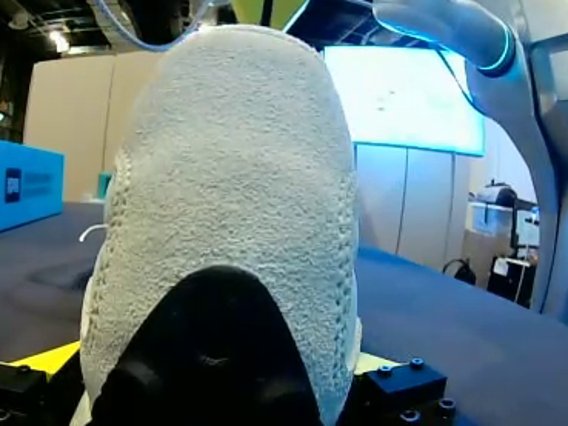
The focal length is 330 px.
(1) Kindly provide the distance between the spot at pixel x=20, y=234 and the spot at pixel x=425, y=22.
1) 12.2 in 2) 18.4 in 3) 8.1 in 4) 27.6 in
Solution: 4)
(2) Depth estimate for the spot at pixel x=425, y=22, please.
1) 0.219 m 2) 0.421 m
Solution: 2)
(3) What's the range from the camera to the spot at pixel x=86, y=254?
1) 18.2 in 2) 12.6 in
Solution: 2)
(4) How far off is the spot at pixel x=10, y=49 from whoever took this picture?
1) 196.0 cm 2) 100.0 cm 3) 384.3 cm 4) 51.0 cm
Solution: 3)
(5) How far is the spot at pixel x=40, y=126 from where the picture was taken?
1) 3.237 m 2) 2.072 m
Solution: 2)
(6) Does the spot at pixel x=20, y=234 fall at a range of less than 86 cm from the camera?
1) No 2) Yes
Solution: 2)
